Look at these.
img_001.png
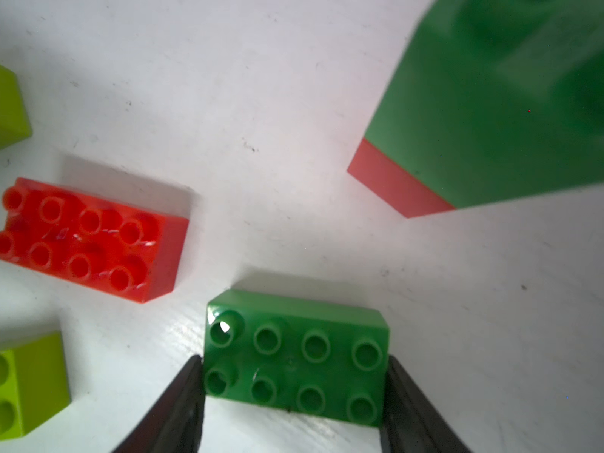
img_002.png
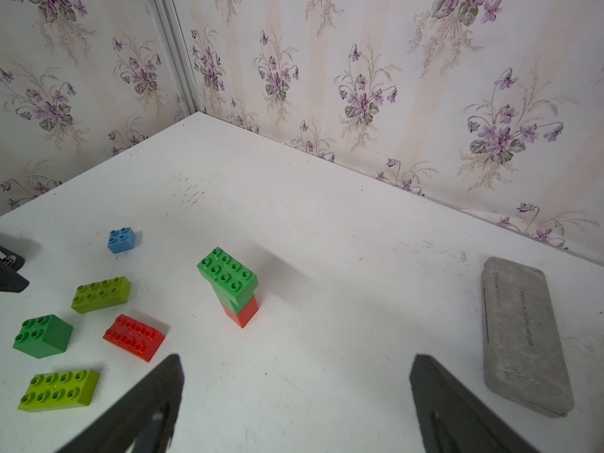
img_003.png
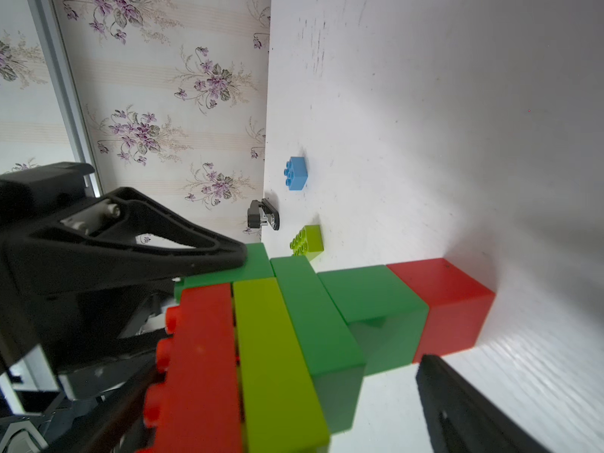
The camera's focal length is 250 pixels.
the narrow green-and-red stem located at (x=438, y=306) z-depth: 10.7 centimetres
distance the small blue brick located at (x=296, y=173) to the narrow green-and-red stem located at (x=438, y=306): 25.0 centimetres
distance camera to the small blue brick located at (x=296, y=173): 33.0 centimetres
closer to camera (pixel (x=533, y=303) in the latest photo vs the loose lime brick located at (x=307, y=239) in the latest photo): pixel (x=533, y=303) in the latest photo
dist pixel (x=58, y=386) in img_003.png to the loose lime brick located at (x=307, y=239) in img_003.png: 22.9 centimetres
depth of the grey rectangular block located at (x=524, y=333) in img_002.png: 29.6 centimetres
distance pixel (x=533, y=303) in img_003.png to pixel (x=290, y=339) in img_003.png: 9.9 centimetres
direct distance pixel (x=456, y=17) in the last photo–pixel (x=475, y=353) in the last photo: 15.6 centimetres
